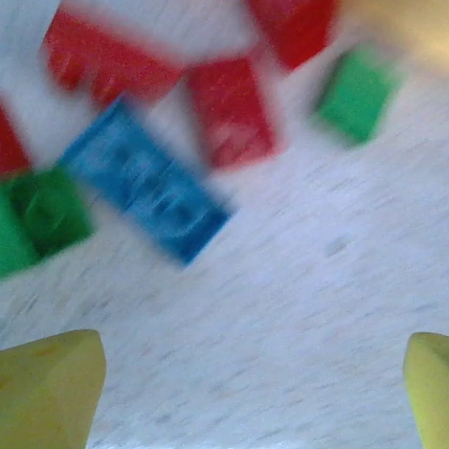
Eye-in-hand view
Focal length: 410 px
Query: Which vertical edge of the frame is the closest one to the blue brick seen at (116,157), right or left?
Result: left
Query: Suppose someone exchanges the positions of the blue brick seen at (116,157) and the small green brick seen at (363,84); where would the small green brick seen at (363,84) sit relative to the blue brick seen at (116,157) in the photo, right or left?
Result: left
